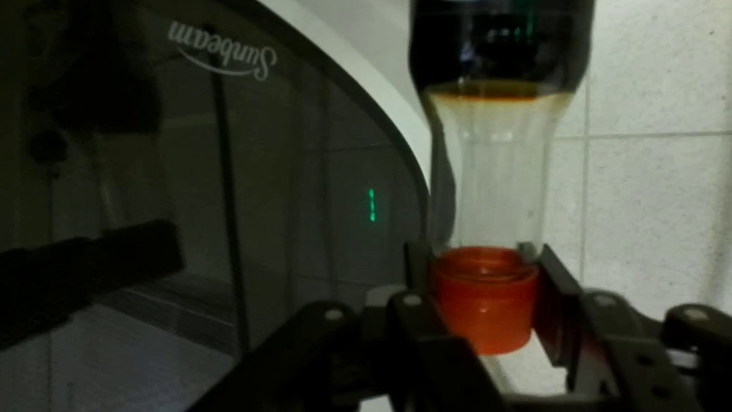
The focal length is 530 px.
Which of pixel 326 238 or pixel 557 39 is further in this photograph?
pixel 326 238

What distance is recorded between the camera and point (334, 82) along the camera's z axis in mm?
221

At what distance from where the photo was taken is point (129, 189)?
16.2 cm

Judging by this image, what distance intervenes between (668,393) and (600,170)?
246 millimetres

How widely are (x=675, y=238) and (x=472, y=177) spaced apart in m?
0.212

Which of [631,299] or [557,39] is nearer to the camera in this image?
[557,39]

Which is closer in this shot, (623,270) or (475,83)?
(475,83)

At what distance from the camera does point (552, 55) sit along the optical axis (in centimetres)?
12.3

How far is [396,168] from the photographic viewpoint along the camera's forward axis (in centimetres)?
26.3

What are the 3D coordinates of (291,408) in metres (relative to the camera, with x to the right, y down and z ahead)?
(-0.013, 0.037, 0.096)

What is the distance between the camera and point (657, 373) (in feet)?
0.300

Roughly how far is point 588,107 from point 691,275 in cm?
11.1

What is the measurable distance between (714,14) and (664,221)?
0.369ft

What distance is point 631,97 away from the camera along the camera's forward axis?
300 mm

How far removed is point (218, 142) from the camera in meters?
0.183

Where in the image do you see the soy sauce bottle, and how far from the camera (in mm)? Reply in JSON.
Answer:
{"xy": [499, 50], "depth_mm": 122}

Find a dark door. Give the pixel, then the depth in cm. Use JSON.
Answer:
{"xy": [316, 194], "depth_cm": 22.4}

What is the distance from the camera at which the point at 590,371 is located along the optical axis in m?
0.107

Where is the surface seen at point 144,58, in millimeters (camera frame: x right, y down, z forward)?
(-65, -43, 158)
